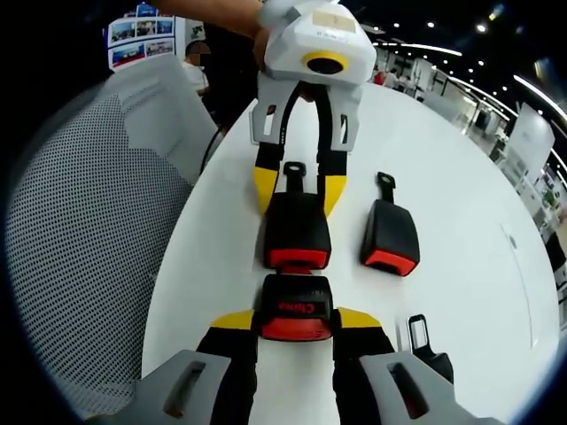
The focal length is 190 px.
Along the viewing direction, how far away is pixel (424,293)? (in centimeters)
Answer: approx. 14.2 cm
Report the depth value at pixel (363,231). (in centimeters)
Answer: approx. 18.7 cm
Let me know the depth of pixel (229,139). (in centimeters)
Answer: approx. 29.7 cm
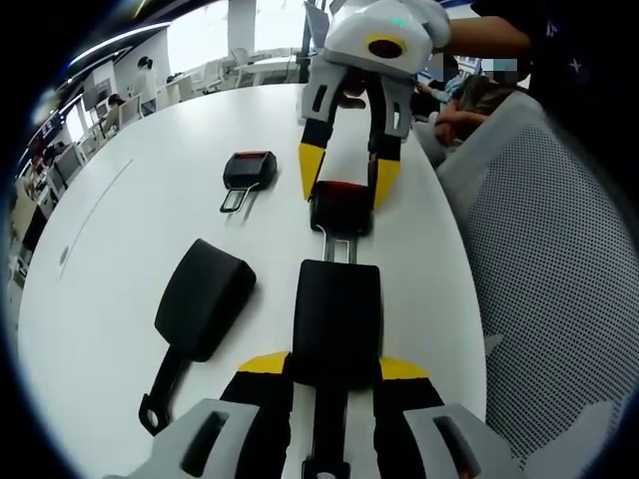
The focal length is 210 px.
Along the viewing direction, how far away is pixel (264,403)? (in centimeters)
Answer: approx. 6.2 cm
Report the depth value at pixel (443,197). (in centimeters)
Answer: approx. 22.6 cm
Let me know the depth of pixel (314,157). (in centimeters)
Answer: approx. 16.2 cm
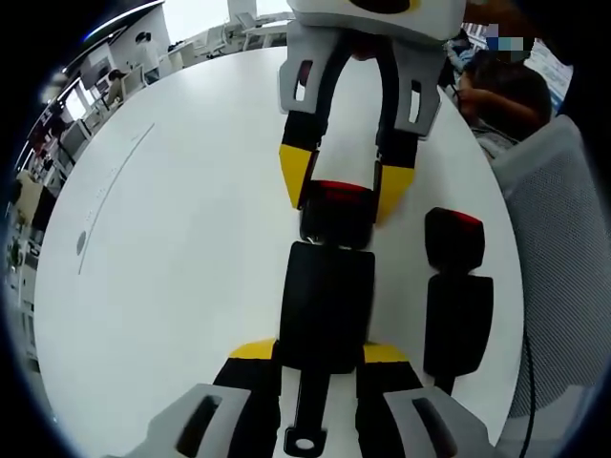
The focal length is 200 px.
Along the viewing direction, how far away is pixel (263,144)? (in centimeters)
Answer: approx. 18.9 cm
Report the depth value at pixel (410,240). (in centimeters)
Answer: approx. 15.4 cm
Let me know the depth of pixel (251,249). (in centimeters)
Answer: approx. 14.9 cm
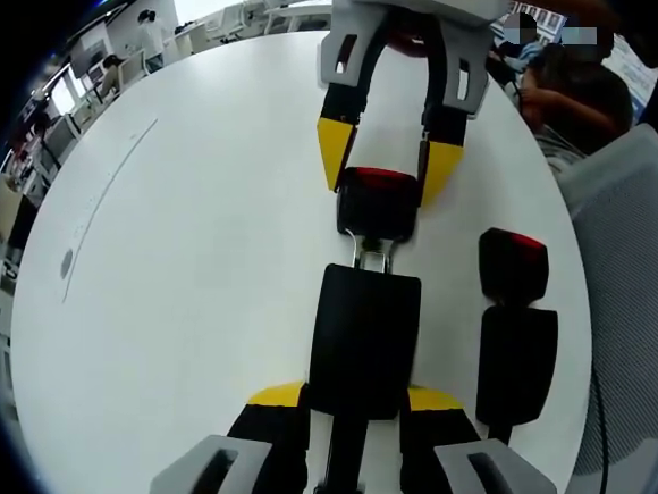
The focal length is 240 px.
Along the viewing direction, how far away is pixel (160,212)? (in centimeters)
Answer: approx. 18.1 cm
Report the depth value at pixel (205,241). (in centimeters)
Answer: approx. 16.5 cm
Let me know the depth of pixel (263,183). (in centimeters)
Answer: approx. 18.5 cm
